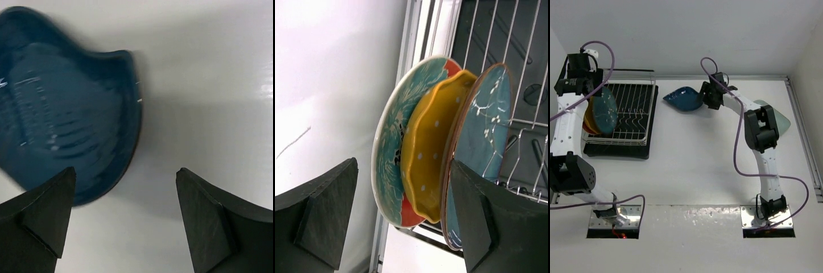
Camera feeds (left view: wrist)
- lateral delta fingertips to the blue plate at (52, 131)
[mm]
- Around 60 millimetres left.
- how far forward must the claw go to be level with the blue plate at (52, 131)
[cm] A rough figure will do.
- Something like 4 centimetres.
